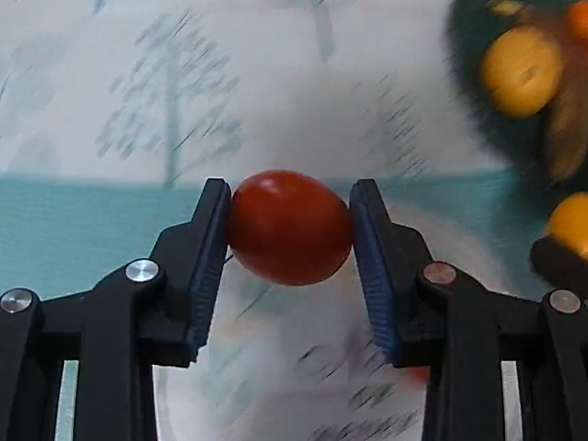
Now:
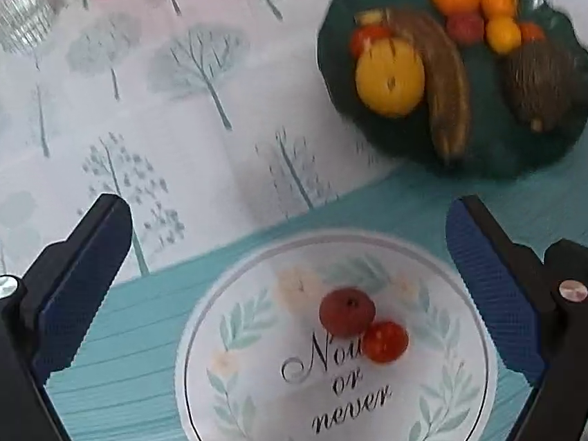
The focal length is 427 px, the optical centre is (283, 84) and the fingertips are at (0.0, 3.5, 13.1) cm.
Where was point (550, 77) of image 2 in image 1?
out of view
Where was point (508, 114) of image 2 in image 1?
out of view
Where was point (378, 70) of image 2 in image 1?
[519, 55]
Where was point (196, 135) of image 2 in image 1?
[288, 47]
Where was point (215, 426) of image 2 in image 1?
[192, 404]
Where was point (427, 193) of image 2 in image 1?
[519, 207]
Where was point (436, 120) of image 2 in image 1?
[561, 132]
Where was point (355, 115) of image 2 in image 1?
[477, 95]
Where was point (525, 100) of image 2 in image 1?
out of view
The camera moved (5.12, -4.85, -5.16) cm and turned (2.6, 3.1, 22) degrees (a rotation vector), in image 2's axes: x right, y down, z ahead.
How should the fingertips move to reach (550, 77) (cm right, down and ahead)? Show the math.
Match in image 1: out of view, so can't triangulate
Depth by eye ≈ 26.3 cm
Right of the camera ≈ 19.2 cm
Down from the camera ≈ -0.6 cm
From the fingertips = (right, down, depth) - fingertips = (19.2, -0.6, 26.3) - (0.0, 3.5, 13.1) = (19.2, -4.1, 13.2) cm
If I closed now, would that point be between the fingertips? no
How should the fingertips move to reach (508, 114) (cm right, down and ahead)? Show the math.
Match in image 1: out of view, so can't triangulate
Depth by eye ≈ 30.5 cm
Right of the camera ≈ 17.9 cm
Down from the camera ≈ 2.3 cm
From the fingertips = (right, down, depth) - fingertips = (17.9, 2.3, 30.5) - (0.0, 3.5, 13.1) = (17.9, -1.2, 17.4) cm
If I closed now, would that point be between the fingertips? no
